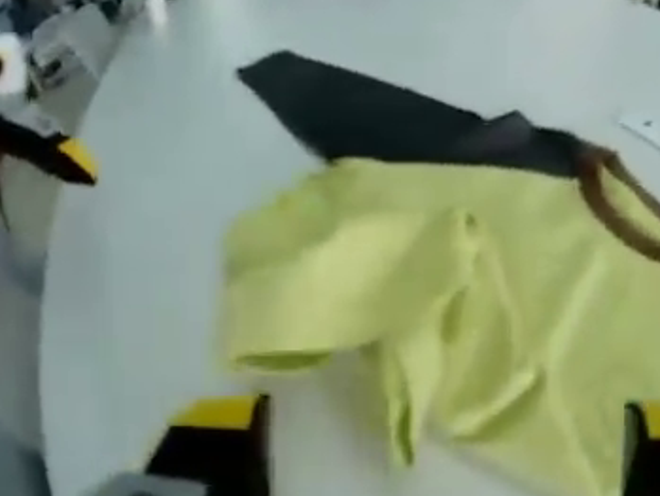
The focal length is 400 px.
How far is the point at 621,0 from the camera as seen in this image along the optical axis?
614 millimetres

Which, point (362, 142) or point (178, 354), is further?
point (362, 142)

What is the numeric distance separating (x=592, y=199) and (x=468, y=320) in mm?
145

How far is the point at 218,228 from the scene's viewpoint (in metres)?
0.303

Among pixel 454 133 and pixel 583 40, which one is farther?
pixel 583 40

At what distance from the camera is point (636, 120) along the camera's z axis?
298mm

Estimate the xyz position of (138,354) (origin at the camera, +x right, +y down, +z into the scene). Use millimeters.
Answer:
(-133, 71, 241)

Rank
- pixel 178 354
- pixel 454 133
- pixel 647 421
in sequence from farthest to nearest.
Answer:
pixel 454 133
pixel 178 354
pixel 647 421

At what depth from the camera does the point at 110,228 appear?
0.337 meters

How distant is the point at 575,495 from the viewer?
0.130 metres

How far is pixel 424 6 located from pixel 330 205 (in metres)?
0.543

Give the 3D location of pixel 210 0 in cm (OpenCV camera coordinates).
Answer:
(-41.1, -71.0, 100.0)

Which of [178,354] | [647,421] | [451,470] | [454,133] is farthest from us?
[454,133]

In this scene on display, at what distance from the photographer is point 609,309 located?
0.187 meters

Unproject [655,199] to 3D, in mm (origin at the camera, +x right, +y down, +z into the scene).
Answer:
(245, -34, 227)

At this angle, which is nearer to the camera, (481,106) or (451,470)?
(451,470)

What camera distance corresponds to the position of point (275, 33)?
61.6cm

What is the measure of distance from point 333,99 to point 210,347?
0.285 metres

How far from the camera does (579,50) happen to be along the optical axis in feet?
1.399

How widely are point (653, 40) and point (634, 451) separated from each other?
0.725 m

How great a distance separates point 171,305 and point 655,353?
30.6 centimetres

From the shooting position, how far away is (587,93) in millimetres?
345

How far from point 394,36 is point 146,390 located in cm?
52.9
